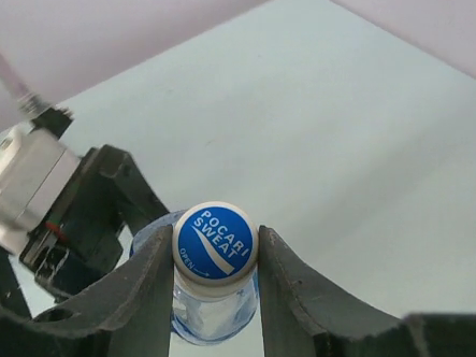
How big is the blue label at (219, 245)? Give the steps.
Real size ≈ 2.3 cm
Edge pixels: (185, 222), (245, 264)
Apparent size = sqrt((245 - 185)^2 + (264 - 222)^2) = 73 px
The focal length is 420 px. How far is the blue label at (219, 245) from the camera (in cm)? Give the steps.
Distance = focal length * real size / apparent size = 420 * 2.3 / 73 = 13.2 cm
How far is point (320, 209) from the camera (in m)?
0.520
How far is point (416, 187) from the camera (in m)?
0.523
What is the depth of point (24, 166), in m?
0.179
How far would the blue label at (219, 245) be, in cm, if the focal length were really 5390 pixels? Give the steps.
Distance = focal length * real size / apparent size = 5390 * 2.3 / 73 = 169.8 cm
